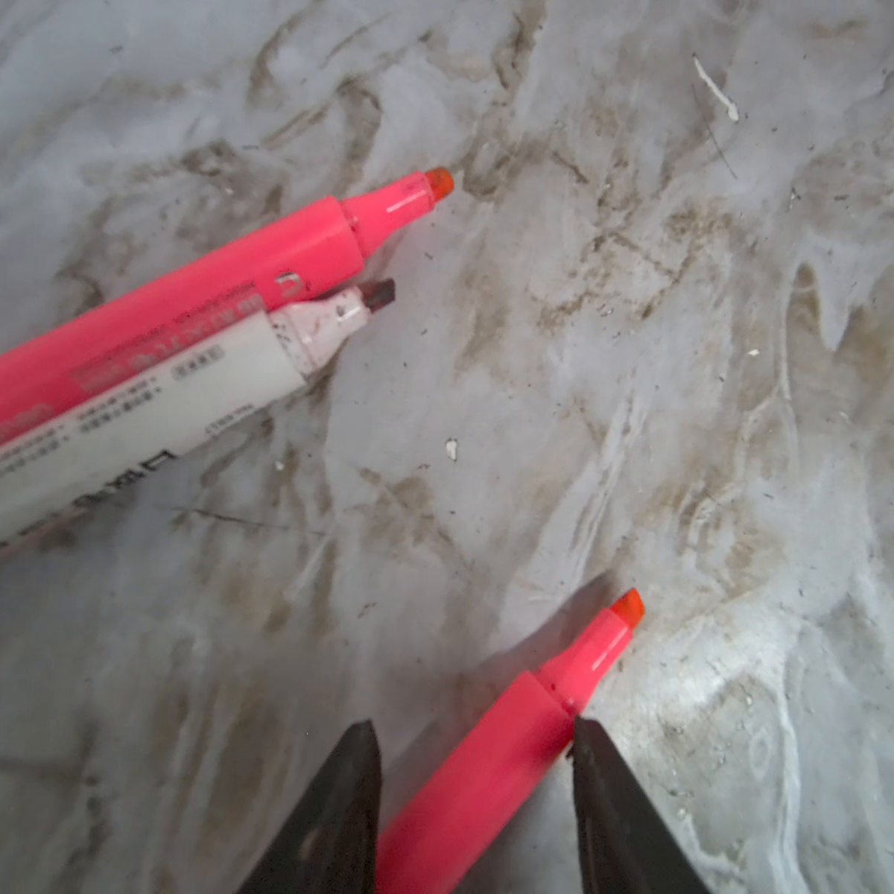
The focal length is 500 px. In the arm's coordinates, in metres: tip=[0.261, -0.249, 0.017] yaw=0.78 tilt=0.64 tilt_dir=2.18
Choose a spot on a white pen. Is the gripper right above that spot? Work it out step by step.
White pen: at (83, 433)
Going straight down, the gripper lands at: (475, 762)
Error right in the picture ≈ -0.070 m
Error up in the picture ≈ 0.056 m
Picture right, in the arm's axes = (cos(yaw), sin(yaw)) = (cos(0.78), sin(0.78)) = (0.711, 0.703)
Picture up, in the arm's axes = (-sin(yaw), cos(yaw)) = (-0.703, 0.711)
Move = error right · picture right + error up · picture up = -0.070 · (0.711, 0.703) + 0.056 · (-0.703, 0.711) = (-0.089, -0.009) m
Target = tip + move = (0.261, -0.249) + (-0.089, -0.009) = (0.172, -0.258) m
Distance to move = √((-0.089)² + (-0.009)²) = 0.089 m
Lined up (within 0.02 m)? 0.089 ≥ 0.02, so no
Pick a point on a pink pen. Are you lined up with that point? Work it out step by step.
Pink pen: at (585, 658)
Going straight down, the gripper lands at: (475, 762)
Error right in the picture ≈ 0.022 m
Error up in the picture ≈ 0.016 m
Picture right, in the arm's axes = (cos(yaw), sin(yaw)) = (cos(0.78), sin(0.78)) = (0.711, 0.703)
Picture up, in the arm's axes = (-sin(yaw), cos(yaw)) = (-0.703, 0.711)
Move = error right · picture right + error up · picture up = 0.022 · (0.711, 0.703) + 0.016 · (-0.703, 0.711) = (0.004, 0.027) m
Target = tip + move = (0.261, -0.249) + (0.004, 0.027) = (0.265, -0.222) m
Distance to move = √(0.004² + 0.027²) = 0.027 m
Lined up (within 0.02 m)? 0.027 ≥ 0.02, so no
